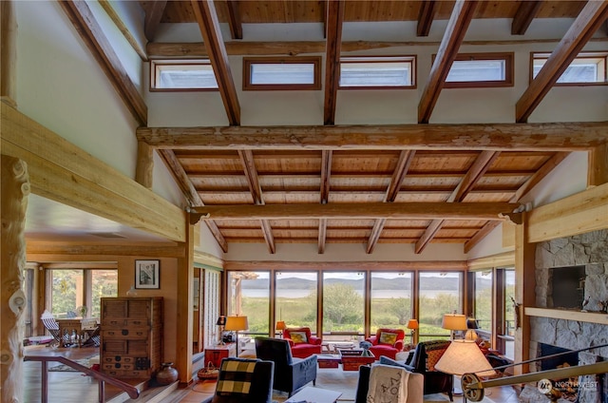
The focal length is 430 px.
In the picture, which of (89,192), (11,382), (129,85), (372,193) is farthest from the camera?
(372,193)

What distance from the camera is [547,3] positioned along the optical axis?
19.7ft

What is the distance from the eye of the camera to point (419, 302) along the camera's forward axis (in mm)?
11680

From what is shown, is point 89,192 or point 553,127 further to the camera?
point 553,127

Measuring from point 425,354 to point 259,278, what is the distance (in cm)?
625

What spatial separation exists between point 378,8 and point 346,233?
6138 mm

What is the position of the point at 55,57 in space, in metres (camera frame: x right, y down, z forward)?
(-2.35, -1.36, 4.06)

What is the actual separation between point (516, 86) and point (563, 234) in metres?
2.32

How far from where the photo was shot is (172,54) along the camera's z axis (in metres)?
6.39

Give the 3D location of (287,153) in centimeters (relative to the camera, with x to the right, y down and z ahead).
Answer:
(-29, -82, 735)

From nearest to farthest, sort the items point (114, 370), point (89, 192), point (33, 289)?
point (89, 192) → point (114, 370) → point (33, 289)

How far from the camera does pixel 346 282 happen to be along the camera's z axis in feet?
39.0

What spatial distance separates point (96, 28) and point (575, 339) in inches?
299

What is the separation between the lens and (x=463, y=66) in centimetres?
627

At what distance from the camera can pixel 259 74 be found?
651cm

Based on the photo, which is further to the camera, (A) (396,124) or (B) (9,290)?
(A) (396,124)

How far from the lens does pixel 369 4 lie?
20.2 feet

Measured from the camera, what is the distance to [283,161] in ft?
25.1

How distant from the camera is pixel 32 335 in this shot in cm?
1095

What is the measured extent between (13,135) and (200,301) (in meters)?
7.49

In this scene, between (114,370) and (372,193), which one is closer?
(114,370)

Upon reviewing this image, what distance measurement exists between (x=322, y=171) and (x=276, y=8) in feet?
9.00

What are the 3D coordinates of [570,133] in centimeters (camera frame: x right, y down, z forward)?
(364, -93, 586)
